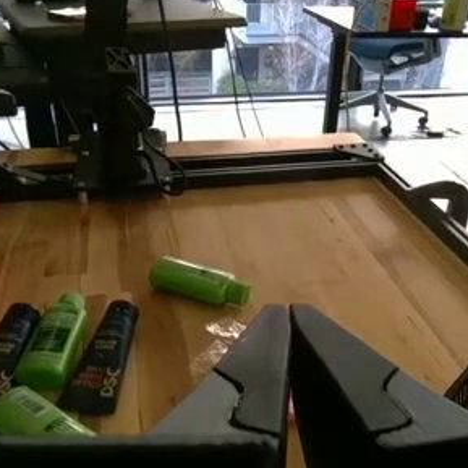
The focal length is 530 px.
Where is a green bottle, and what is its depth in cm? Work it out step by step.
Position in the image: (208, 285)
Opposite edges: (150, 269), (249, 296)
Apparent size = sqrt((249 - 150)^2 + (296 - 269)^2) = 103 px
Actual size ≈ 10.1 cm
Distance = focal length * actual size / apparent size = 530 * 10.1 / 103 = 52.0 cm
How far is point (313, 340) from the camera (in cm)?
8.6
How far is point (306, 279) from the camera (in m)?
0.547
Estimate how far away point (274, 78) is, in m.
3.659
